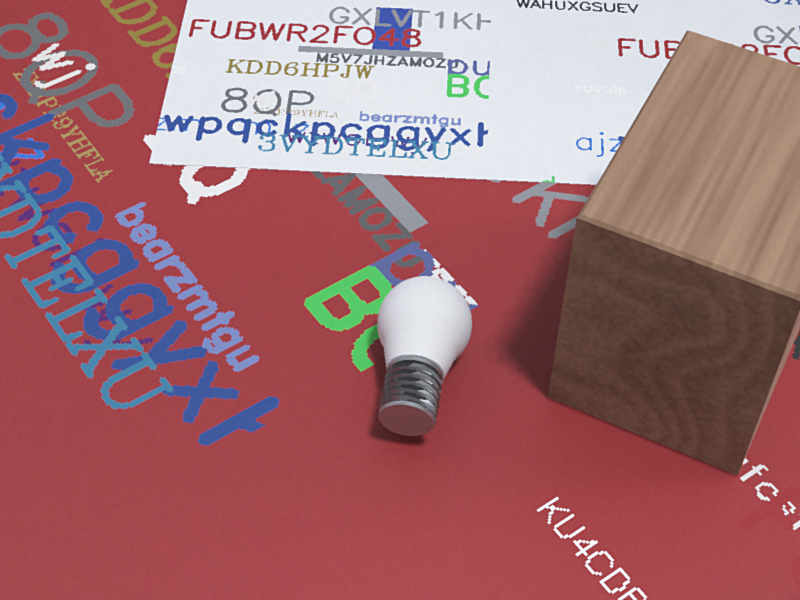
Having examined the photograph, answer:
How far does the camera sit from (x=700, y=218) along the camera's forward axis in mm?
291

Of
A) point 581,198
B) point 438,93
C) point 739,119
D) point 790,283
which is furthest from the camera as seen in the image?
point 438,93

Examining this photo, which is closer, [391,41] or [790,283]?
[790,283]

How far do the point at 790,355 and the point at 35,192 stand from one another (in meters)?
0.21

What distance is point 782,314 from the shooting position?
283 millimetres

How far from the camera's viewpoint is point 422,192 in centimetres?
38.6

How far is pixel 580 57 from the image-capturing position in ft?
1.38

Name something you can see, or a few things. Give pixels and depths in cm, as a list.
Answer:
- bulb [419, 350]: 32.8 cm

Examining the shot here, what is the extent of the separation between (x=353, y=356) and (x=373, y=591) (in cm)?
6.5

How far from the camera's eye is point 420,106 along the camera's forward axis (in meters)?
0.41

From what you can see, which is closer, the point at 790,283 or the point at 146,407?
the point at 790,283

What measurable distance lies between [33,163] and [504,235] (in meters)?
0.13

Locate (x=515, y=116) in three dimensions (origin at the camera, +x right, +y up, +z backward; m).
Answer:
(0.033, 0.053, -0.405)

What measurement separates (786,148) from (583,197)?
0.289 feet

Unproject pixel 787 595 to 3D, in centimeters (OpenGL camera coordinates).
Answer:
(8.6, -6.6, -31.0)

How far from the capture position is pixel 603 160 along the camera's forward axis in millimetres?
394

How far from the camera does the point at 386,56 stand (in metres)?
0.42

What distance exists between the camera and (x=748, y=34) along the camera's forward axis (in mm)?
428
